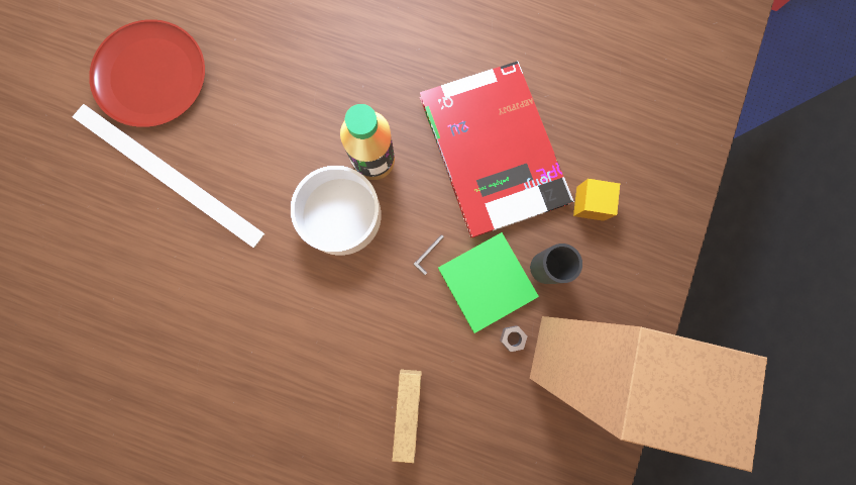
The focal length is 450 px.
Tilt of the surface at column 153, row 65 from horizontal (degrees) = 0
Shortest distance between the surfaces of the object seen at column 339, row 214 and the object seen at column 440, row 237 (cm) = 6
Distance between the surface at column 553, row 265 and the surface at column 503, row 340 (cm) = 11
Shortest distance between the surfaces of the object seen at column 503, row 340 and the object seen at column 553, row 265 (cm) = 6
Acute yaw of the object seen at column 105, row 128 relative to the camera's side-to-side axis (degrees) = 35
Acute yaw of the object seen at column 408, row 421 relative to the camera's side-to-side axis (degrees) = 85
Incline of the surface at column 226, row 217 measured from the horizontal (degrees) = 0
